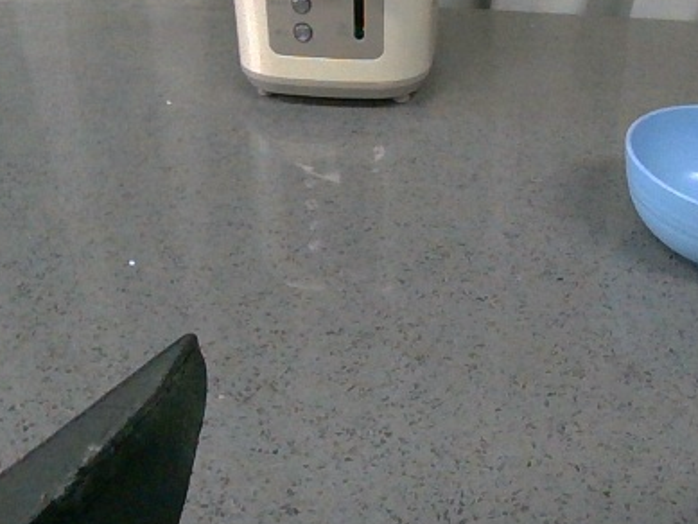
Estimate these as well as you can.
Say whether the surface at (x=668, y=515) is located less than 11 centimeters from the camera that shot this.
no
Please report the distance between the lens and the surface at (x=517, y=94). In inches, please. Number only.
22.7
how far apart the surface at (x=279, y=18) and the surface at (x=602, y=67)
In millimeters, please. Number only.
304
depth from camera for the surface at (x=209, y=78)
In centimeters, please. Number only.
60.8
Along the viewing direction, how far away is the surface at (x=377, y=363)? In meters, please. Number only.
0.331
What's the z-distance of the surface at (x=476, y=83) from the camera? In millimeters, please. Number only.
594
